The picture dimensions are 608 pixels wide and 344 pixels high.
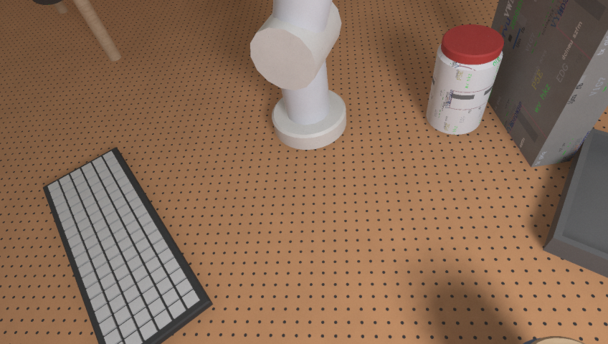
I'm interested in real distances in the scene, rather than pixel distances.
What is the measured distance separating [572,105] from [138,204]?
59.5 centimetres

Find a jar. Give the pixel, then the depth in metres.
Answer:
(463, 77), 0.494 metres

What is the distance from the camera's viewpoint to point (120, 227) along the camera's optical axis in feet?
1.739

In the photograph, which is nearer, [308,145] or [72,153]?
[308,145]

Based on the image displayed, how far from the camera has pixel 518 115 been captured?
534 millimetres

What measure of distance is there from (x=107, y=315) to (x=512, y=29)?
657 millimetres

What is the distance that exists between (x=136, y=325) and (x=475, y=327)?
39.3 centimetres

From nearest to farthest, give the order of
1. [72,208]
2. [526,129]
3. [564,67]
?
1. [564,67]
2. [526,129]
3. [72,208]

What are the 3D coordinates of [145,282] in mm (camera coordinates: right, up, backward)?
(-203, -141, -471)

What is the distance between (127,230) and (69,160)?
238mm

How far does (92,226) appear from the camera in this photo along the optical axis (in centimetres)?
54.2

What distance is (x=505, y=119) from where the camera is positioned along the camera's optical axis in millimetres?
570

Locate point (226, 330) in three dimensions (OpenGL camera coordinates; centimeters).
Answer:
(-9.2, -18.9, -43.6)

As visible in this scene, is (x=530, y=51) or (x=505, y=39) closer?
(x=530, y=51)

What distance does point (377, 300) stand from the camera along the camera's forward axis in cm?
43.6

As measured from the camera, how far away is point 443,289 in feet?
1.426

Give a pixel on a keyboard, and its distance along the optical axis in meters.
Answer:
(122, 254), 0.504 meters

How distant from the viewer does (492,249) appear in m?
0.458

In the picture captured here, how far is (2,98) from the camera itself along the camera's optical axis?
81.5 centimetres
